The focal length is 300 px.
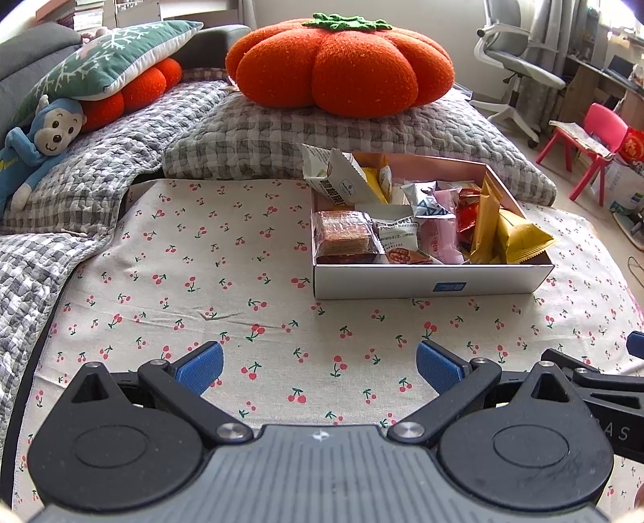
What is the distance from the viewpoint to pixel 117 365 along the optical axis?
222 mm

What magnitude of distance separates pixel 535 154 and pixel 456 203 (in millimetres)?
1569

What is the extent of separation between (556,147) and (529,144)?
276 mm

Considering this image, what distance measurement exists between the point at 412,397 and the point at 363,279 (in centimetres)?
10.5

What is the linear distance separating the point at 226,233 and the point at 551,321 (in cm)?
38.0

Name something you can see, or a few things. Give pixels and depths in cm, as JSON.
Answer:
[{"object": "orange pumpkin cushion", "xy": [342, 64], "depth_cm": 29.4}, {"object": "cherry-print cloth", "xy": [242, 282], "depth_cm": 28.6}, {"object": "brown wafer pack", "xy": [342, 235], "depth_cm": 24.0}, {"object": "white torn pouch", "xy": [334, 177], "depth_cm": 26.6}, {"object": "white cardboard box", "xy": [431, 282], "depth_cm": 25.2}, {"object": "grey checked pillow", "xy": [322, 137], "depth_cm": 37.3}]

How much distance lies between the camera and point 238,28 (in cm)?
57.7

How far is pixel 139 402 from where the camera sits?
80mm

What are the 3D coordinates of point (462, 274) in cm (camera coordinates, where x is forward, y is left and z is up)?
(24.4, -12.7, -0.1)

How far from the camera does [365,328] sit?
0.838 ft

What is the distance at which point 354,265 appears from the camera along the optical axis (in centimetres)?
23.7

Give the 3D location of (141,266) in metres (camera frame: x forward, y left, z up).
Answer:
(0.298, 0.202, 0.009)

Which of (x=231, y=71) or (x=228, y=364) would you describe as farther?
(x=231, y=71)

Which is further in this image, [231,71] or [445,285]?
[231,71]

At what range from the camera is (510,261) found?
246mm

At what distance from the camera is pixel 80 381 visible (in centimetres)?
6.8

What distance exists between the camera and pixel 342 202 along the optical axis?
0.953 feet
